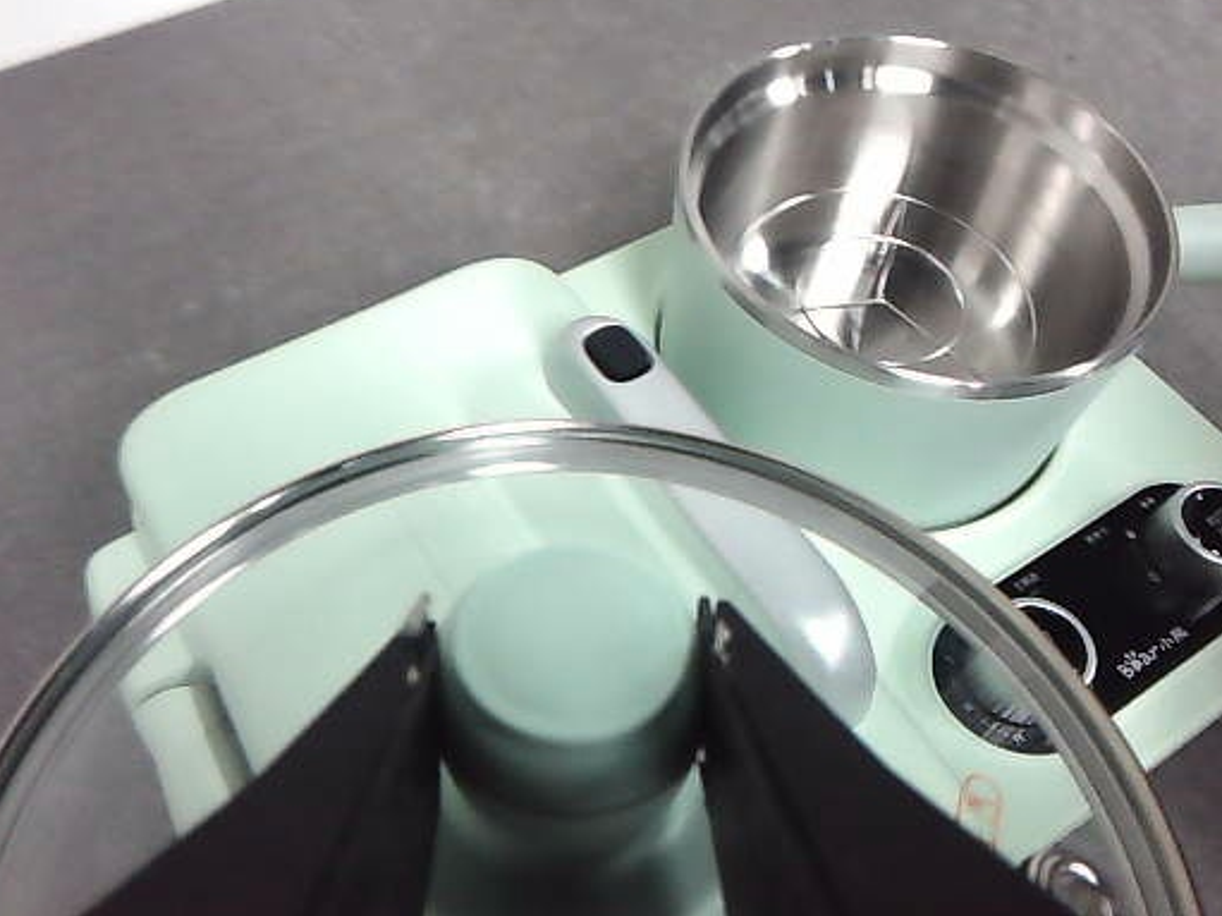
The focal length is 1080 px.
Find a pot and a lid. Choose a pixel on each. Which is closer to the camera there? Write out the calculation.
Pot: at (926, 252), depth ≈ 41.5 cm
Lid: at (529, 565), depth ≈ 12.2 cm
Comparison: 12.2 < 41.5
Answer: lid
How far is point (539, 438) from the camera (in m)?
0.193
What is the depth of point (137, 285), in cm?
50.1
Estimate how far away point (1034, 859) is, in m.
0.306
